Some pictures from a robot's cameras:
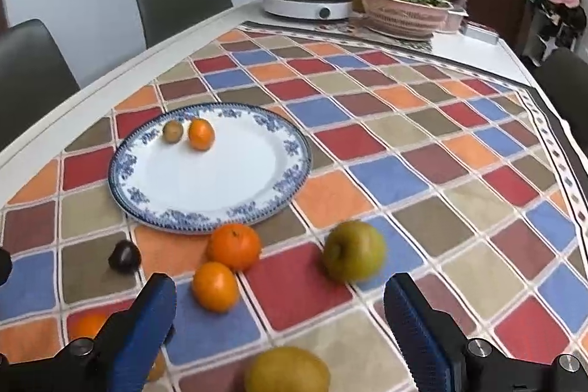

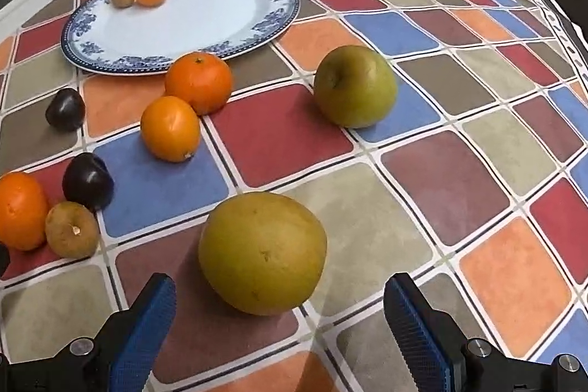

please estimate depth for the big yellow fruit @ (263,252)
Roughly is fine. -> 11 centimeters
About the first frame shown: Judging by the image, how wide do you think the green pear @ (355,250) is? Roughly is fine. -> 5 centimeters
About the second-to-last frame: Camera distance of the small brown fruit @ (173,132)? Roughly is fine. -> 38 centimeters
